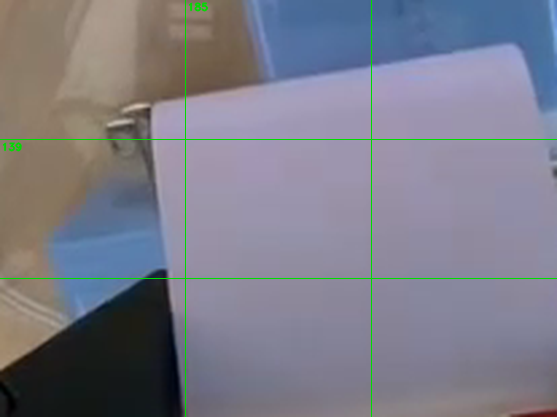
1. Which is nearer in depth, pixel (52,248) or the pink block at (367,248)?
The pink block at (367,248)
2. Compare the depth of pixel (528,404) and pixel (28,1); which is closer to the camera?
Pixel (528,404)
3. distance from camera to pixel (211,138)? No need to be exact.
About 98 mm
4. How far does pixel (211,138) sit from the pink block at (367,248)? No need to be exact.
About 21 mm
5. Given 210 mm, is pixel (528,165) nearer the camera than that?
Yes
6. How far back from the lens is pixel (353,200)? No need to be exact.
About 96 mm
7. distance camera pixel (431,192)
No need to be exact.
About 95 mm
